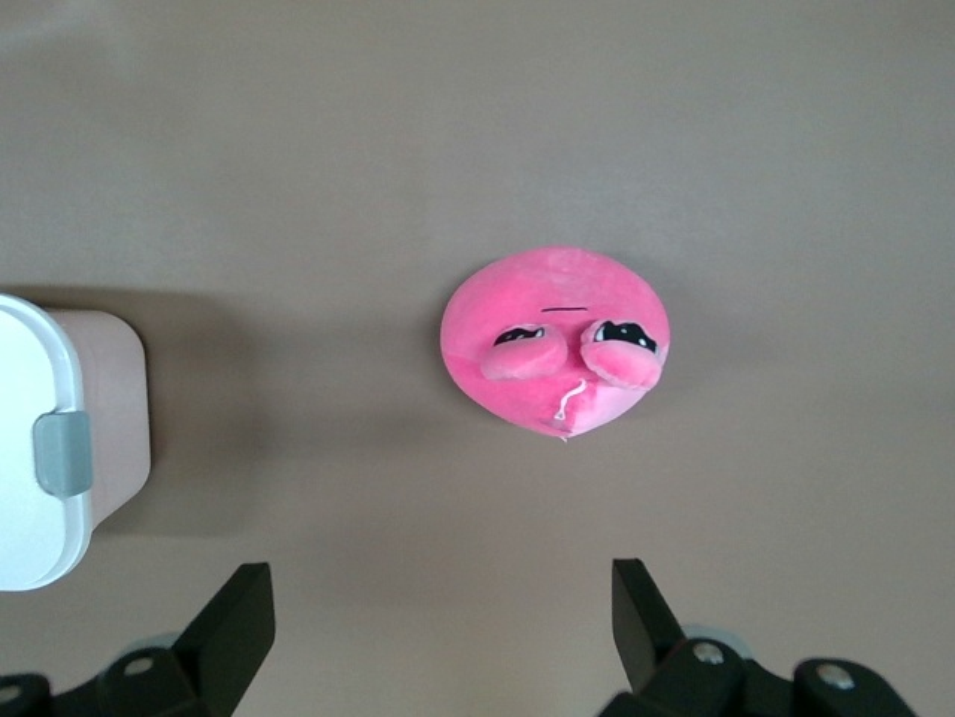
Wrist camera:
- Measure the sideways offset of the toy from the jaws. (Unit: cm) Answer in JSON. Count right as positive.
- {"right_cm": 6.2}
- how far do I still have to push forward to be even with the toy
(Unit: cm) Answer in JSON.
- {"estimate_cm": 22.6}
- Gripper-frame vertical error to the toy (cm)? Answer in JSON. Count up as positive.
- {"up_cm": 4.5}
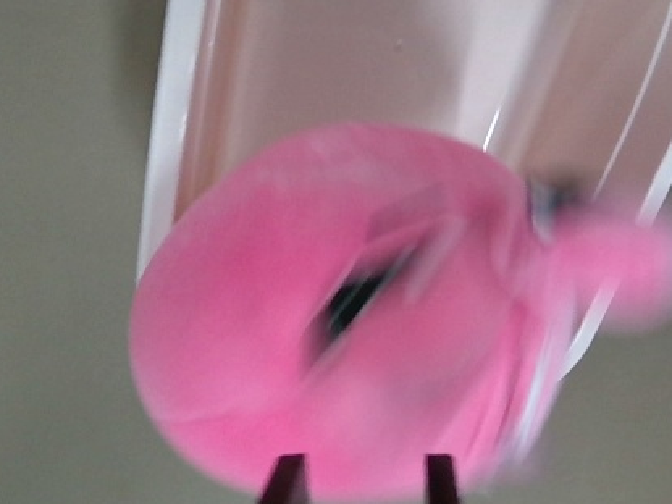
- Measure the sideways offset of the blurred toy at (354, 322) from the jaws. (Unit: cm) Answer in JSON. Positive means right.
- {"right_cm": -0.4}
- how far do I still have to push forward to be even with the blurred toy at (354, 322)
(Unit: cm) Answer in JSON.
- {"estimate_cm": 2.9}
- Gripper-frame vertical error to the blurred toy at (354, 322) (cm)? Answer in JSON. Positive means up.
- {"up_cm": 3.8}
